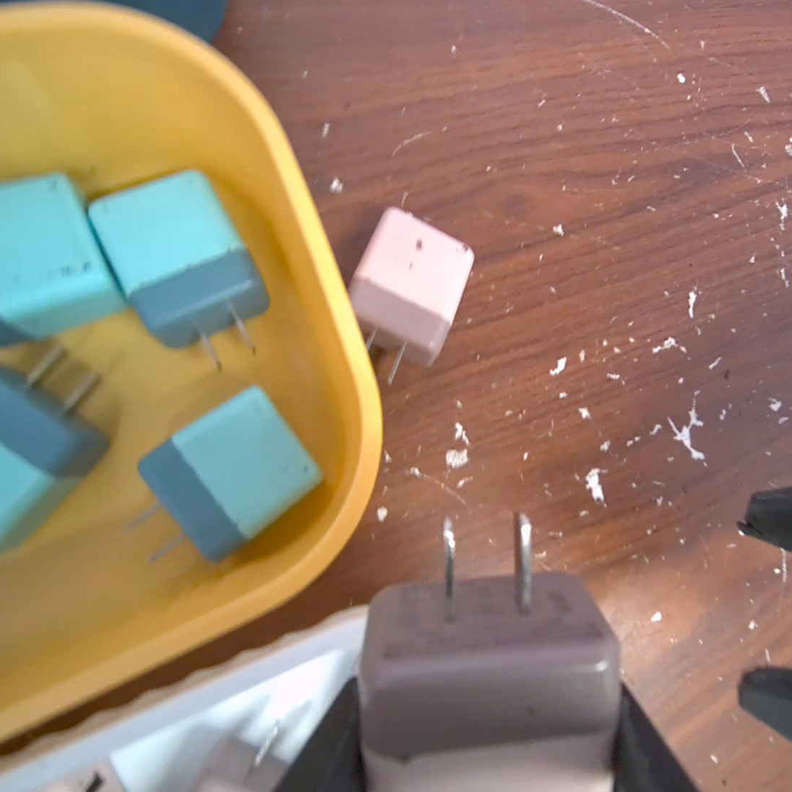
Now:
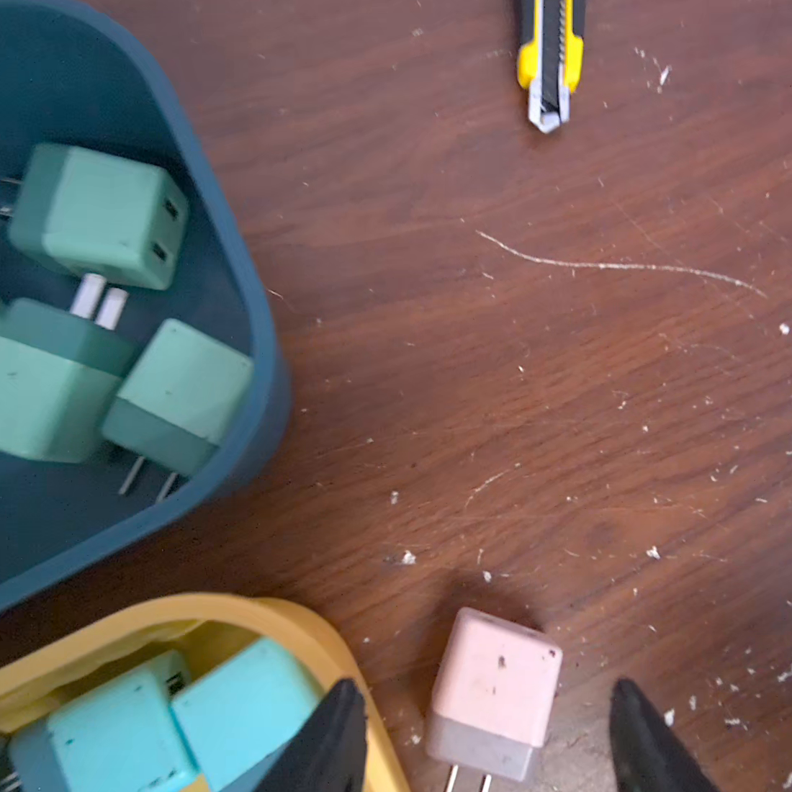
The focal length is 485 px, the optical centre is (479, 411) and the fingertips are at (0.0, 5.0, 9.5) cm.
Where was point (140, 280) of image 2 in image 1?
out of view
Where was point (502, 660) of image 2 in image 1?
[419, 243]
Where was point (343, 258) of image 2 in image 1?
out of view
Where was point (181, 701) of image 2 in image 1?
[99, 206]
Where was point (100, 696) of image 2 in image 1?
[9, 185]
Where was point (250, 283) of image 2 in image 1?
out of view
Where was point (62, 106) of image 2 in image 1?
out of view
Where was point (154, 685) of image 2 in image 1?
[70, 189]
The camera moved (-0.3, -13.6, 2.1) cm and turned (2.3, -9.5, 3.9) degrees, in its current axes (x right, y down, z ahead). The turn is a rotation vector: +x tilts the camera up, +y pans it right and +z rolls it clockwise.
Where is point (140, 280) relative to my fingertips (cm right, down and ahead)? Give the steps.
In image 1: out of view, so can't triangulate
Estimated depth ≈ 18.9 cm
Right of the camera ≈ -13.2 cm
Down from the camera ≈ -4.8 cm
Offset = (right, down, depth) - fingertips = (-13.2, -4.8, 18.9) - (0.0, 5.0, 9.5) = (-13.2, -9.8, 9.4) cm
Between the fingers? no
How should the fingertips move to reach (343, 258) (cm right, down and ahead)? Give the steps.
In image 1: out of view, so can't triangulate
Estimated depth ≈ 21.6 cm
Right of the camera ≈ -6.1 cm
Down from the camera ≈ -6.4 cm
Offset = (right, down, depth) - fingertips = (-6.1, -6.4, 21.6) - (0.0, 5.0, 9.5) = (-6.1, -11.4, 12.1) cm
Between the fingers? no
